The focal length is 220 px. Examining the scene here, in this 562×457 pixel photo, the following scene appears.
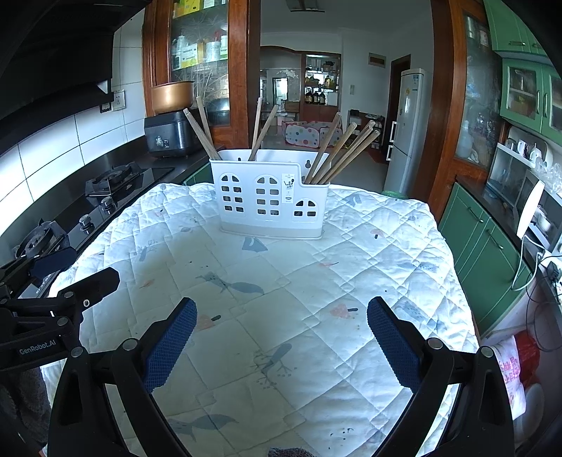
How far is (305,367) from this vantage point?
0.683ft

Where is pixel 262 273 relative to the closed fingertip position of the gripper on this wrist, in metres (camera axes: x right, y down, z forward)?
(-0.027, 0.015, 0.194)

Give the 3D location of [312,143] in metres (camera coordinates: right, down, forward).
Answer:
(0.598, -1.764, 3.677)

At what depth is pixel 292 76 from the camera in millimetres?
3837

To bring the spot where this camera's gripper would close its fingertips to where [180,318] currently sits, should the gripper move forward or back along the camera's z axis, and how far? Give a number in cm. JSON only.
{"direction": "back", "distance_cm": 4.2}

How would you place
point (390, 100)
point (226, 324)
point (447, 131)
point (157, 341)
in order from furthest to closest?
point (390, 100)
point (447, 131)
point (226, 324)
point (157, 341)

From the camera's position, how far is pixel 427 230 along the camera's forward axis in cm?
39.6

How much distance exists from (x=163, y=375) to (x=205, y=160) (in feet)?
3.200

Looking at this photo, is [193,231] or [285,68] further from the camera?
[285,68]

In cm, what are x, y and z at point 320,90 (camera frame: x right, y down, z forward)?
(89.6, -325.1, 386.4)

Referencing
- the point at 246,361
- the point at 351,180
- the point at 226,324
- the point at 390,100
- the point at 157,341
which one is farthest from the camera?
the point at 390,100

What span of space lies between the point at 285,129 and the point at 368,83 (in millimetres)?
1954

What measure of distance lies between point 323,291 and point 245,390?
17.0 centimetres

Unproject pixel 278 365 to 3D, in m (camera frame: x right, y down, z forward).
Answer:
(-0.001, 0.140, 0.211)

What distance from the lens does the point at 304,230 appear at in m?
0.379

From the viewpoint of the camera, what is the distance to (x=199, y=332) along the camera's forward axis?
0.787 ft

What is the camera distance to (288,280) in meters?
0.312

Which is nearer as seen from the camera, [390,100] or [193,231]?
[193,231]

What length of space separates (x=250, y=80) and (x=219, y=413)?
126.4 cm

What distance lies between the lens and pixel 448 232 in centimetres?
100.3

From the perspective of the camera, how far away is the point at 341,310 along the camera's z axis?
0.269 meters

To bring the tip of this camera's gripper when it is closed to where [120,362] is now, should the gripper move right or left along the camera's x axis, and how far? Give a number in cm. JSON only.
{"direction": "left", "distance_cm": 5.8}

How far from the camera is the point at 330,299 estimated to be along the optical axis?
0.284m

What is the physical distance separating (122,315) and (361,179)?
2.853 meters

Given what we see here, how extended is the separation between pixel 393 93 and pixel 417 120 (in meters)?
2.577

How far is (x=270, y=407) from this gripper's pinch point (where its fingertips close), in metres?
0.142
